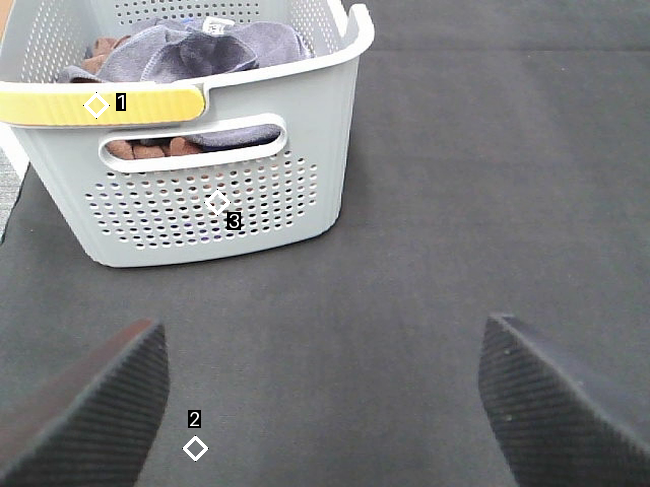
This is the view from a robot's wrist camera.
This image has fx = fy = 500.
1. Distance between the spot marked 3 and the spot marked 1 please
0.12 meters
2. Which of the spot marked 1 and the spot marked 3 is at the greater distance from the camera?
The spot marked 3
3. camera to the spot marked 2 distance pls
0.34 meters
